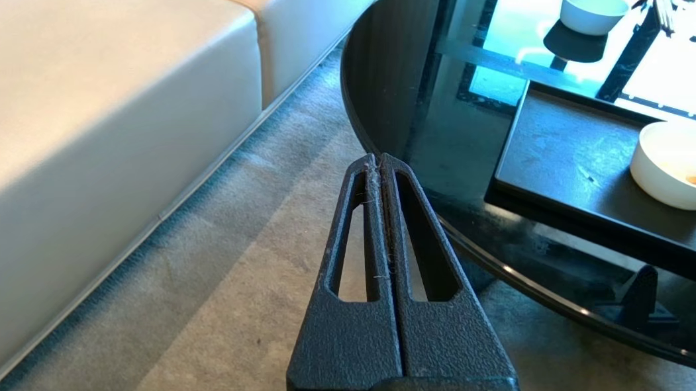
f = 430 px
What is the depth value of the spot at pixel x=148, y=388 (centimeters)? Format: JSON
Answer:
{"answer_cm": 76.2}
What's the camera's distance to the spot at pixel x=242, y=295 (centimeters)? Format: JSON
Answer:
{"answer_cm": 90.2}
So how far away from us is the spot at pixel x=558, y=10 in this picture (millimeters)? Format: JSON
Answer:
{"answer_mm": 898}
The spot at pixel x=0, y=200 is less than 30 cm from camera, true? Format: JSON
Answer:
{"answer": false}
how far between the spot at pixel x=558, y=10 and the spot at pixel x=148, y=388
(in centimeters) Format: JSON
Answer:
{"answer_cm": 108.2}
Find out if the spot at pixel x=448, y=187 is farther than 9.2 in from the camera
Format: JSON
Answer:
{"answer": true}
